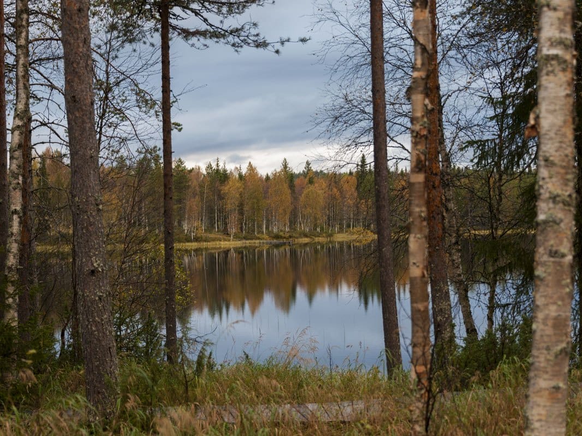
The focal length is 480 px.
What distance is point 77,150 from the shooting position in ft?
14.2

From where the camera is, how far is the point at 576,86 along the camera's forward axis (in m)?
7.00

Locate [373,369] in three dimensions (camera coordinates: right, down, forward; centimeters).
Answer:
(101, 185, 585)

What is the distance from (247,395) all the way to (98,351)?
4.68 ft

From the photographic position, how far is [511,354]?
250 inches

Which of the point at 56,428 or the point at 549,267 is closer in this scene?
the point at 549,267

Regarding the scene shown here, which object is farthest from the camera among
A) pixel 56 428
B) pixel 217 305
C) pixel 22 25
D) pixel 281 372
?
pixel 217 305

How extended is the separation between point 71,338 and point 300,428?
6799 millimetres

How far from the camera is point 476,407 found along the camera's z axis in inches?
144

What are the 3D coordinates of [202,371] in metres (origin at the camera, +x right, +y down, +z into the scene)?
(-0.86, 1.50, 4.67)

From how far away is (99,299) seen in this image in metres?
4.38

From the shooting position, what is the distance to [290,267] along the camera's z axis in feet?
129

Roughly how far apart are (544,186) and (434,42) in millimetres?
6410

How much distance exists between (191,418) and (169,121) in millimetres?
7135

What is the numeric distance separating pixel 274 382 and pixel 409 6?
25.7 feet

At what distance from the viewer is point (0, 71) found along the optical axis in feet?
24.3

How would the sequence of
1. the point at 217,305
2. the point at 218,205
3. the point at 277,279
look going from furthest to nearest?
the point at 218,205
the point at 277,279
the point at 217,305

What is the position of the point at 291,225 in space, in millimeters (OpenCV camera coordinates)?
(130, 1172, 75812)

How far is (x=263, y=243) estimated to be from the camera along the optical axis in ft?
205

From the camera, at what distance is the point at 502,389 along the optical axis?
4.00 m

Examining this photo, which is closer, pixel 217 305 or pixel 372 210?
pixel 372 210

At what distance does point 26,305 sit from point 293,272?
28.6 metres

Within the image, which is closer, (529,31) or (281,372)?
(281,372)
